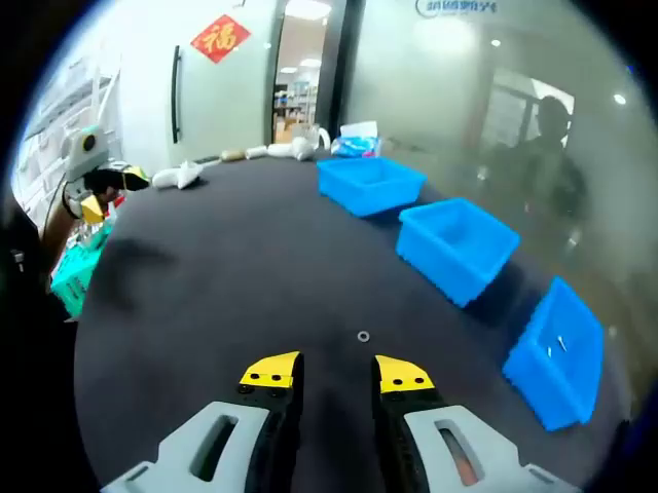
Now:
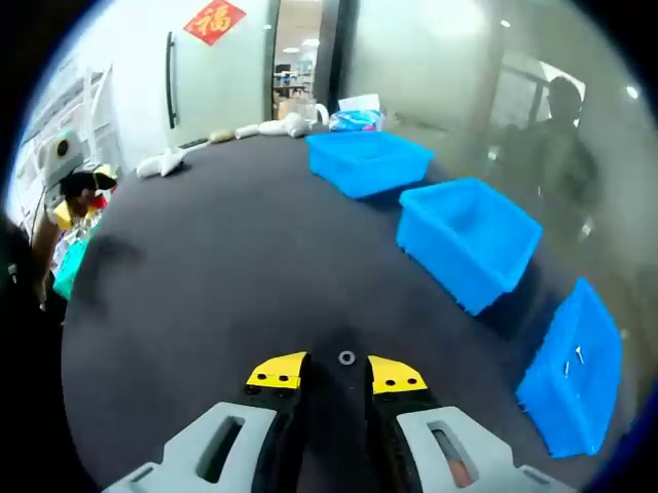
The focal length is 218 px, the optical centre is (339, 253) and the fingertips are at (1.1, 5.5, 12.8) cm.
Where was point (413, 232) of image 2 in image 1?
[410, 243]
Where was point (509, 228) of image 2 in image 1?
[490, 237]
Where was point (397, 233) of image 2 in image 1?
[396, 245]
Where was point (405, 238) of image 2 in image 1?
[403, 249]
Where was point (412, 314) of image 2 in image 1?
[410, 313]
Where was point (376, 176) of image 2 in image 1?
[378, 197]
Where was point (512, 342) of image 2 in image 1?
[495, 330]
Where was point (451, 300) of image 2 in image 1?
[442, 296]
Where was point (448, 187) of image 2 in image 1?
[439, 206]
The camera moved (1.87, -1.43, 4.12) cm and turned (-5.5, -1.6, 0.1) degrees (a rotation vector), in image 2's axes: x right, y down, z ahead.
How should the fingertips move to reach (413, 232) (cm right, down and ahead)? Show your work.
In image 1: (410, 243)
Lens distortion: small
Without the rotation = (410, 243) rotated by (5.5, 1.6, -0.1) degrees = (417, 222)
Disparity in y = 222 - 232 = -10 px
Pixels from centre = 222 - 253 = -31 px
Depth = (focal length * move down - pixels from centre * move ahead) / disparity = (218 * (-1.43) - (-31) * 4.12) / (-10) = (-311.74 - (-127.72)) / (-10) = -184.02 / (-10) = 18.4 cm
Right of the camera: about 6.6 cm
Down from the camera: about -1.9 cm
Offset = (right, down, depth) - fingertips = (6.6, -1.9, 18.4) - (1.1, 5.5, 12.8) = (5.5, -7.4, 5.6) cm
Between the fingers? no
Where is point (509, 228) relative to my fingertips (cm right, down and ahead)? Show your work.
In image 1: (490, 237)
Lens distortion: too large to triangulate
Depth: about 21.2 cm
Right of the camera: about 21.5 cm
Down from the camera: about -3.2 cm
Offset = (right, down, depth) - fingertips = (21.5, -3.2, 21.2) - (1.1, 5.5, 12.8) = (20.4, -8.7, 8.4) cm
Between the fingers? no
